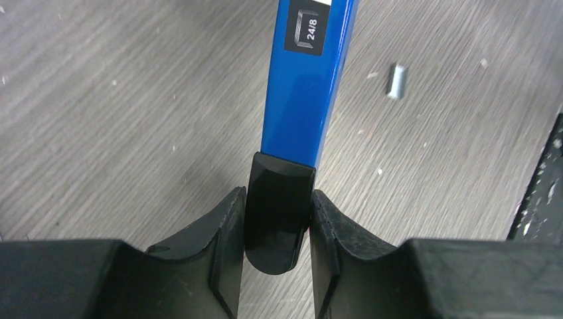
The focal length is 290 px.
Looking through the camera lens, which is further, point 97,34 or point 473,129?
point 473,129

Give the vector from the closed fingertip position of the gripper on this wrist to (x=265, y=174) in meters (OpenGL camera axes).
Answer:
(-0.004, 0.012, 0.030)

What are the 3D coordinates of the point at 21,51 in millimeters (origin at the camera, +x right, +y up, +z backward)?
(-148, 62, -162)

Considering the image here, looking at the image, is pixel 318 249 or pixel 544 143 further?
pixel 544 143

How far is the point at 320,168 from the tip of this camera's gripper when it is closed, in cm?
6.2

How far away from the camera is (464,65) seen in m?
0.257

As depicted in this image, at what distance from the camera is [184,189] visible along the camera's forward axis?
17.5 cm

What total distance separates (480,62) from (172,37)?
10.53 inches

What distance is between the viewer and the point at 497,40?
0.274 m

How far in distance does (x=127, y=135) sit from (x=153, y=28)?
0.236 feet

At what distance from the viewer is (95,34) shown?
0.174m

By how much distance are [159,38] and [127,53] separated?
0.072 feet

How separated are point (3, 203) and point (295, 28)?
0.172m

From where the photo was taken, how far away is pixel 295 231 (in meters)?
0.123

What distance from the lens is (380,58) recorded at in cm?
23.2

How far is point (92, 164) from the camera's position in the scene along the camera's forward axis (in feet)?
0.535

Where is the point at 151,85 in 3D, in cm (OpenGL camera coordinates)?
(-8.1, 4.8, -17.9)

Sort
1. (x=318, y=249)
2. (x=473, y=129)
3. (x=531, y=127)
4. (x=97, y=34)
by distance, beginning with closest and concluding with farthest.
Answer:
(x=318, y=249) → (x=97, y=34) → (x=473, y=129) → (x=531, y=127)

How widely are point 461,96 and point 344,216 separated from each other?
0.707ft

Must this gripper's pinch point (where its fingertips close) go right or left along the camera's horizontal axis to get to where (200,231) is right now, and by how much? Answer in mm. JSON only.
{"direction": "left", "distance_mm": 22}

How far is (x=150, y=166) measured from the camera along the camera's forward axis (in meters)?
0.171

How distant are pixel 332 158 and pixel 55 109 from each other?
174mm

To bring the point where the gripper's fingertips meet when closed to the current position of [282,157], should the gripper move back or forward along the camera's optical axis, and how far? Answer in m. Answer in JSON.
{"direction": "back", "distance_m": 0.029}

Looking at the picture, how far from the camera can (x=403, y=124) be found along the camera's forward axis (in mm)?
228

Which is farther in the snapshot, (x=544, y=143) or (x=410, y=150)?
(x=544, y=143)

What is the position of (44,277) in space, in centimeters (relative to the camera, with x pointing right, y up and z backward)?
(-2.6, -1.3, -3.1)

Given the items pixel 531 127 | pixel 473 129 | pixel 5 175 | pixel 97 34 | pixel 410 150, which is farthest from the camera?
pixel 531 127
